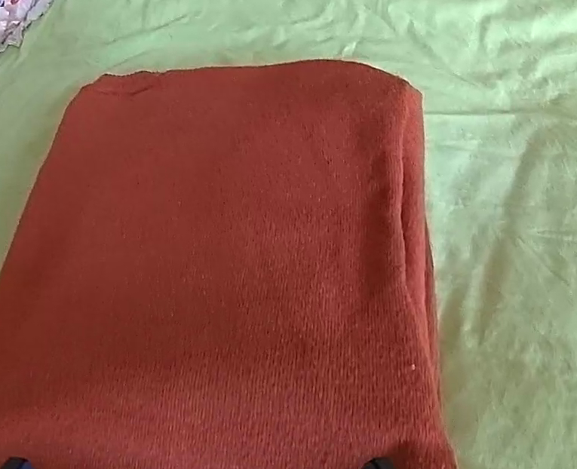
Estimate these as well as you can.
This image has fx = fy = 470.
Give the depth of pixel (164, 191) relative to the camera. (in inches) around 9.1 inches
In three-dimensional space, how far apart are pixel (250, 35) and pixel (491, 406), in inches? around 12.9 inches
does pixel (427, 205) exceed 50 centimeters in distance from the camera no
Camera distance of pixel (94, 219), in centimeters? around 23.1 centimeters
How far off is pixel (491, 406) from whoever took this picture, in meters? around 0.173 meters
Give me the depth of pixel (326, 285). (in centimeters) around 18.8 centimeters
